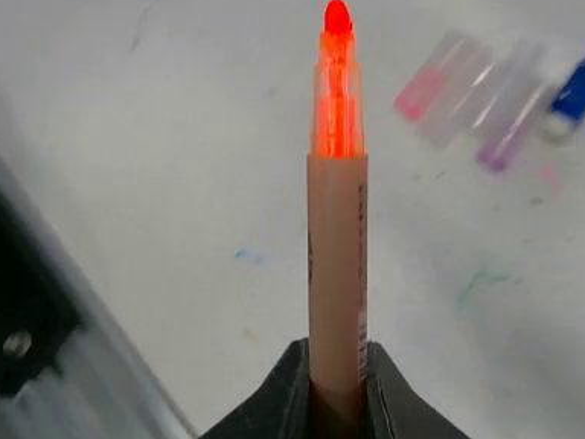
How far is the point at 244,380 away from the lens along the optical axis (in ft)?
0.928

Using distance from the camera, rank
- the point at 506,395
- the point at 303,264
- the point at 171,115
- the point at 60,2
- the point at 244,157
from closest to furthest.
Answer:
the point at 506,395, the point at 303,264, the point at 244,157, the point at 171,115, the point at 60,2

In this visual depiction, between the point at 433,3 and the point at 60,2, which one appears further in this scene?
the point at 60,2

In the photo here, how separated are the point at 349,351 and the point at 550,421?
0.150m

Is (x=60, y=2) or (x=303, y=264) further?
(x=60, y=2)

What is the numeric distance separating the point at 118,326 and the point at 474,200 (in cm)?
19.8

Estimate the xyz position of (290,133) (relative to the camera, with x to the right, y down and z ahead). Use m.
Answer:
(-0.001, -0.040, 0.286)

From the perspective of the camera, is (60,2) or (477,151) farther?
(60,2)

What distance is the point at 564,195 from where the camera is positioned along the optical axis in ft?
0.730

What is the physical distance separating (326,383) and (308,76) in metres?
0.203

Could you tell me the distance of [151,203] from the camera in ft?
1.060

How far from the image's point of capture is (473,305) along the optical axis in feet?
0.770

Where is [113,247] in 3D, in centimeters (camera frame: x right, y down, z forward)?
(-9.6, 1.6, 33.3)

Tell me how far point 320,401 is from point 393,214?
158 millimetres

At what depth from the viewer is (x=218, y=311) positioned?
29.4cm

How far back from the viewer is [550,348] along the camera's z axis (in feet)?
0.717

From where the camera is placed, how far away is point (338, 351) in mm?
105

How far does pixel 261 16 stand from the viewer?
303mm

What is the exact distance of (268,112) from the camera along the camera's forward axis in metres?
0.294

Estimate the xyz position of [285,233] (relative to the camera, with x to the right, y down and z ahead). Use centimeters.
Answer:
(-0.3, 0.7, 28.1)

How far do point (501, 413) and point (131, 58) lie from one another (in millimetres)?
264

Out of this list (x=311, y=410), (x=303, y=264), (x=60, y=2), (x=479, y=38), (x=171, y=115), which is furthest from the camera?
(x=60, y=2)
